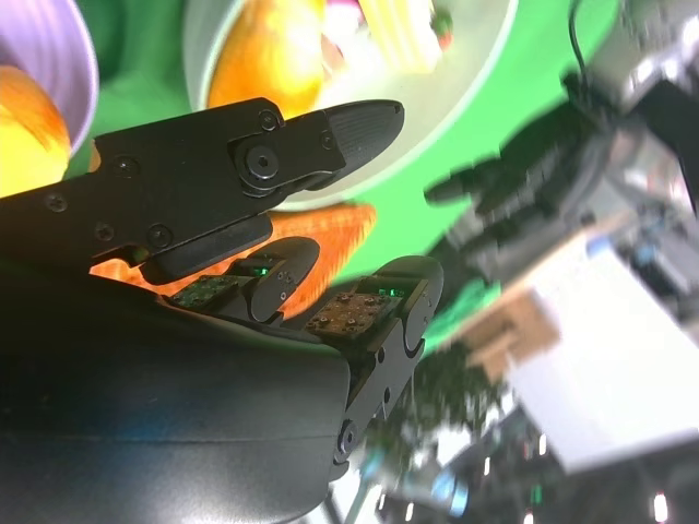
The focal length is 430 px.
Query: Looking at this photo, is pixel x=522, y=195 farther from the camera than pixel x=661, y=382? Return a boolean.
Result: False
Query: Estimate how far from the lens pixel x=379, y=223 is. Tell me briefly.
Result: About 25.4 inches.
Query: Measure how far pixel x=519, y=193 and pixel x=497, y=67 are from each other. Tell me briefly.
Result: ~7.4 inches
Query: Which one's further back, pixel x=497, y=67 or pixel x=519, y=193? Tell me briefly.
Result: It's pixel x=497, y=67.
